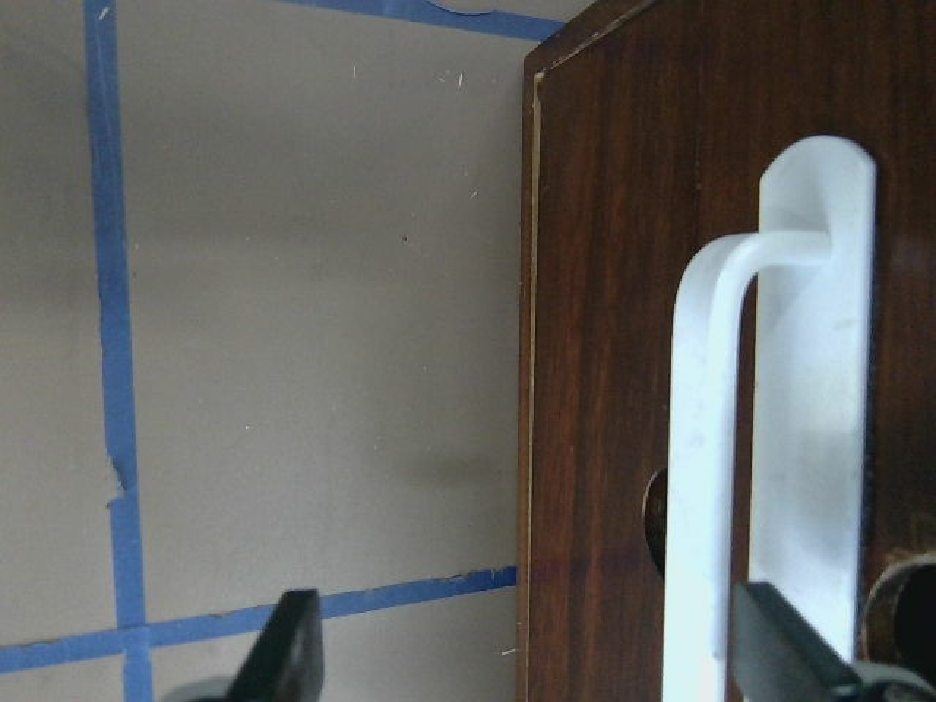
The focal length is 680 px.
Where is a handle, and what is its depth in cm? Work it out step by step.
Pixel: (810, 247)
Edges: (671, 415), (863, 423)
Size in pixels = sqrt((863 - 671)**2 + (423 - 415)**2) = 192 px
Actual size ~ 3.9 cm
Distance from the camera = focal length * actual size / size in pixels = 680 * 3.9 / 192 = 13.8 cm
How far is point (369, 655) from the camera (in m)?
0.292
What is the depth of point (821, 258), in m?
0.145
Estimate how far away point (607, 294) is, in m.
0.239
